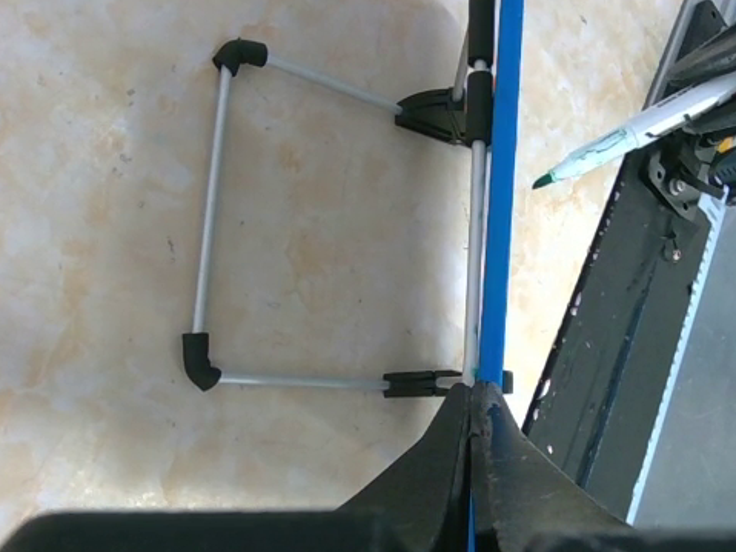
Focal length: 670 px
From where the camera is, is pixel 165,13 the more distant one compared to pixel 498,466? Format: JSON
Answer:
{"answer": true}
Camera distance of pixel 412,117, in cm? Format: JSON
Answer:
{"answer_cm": 36.6}
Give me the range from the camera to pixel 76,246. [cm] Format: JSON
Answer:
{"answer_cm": 28.3}
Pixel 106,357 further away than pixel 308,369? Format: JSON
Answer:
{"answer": false}
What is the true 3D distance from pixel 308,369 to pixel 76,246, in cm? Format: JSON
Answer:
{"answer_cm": 11.3}
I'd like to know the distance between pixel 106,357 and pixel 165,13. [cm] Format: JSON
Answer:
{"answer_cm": 15.0}
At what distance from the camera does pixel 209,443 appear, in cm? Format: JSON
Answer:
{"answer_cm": 30.2}
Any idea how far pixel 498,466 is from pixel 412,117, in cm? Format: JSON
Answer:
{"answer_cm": 29.5}
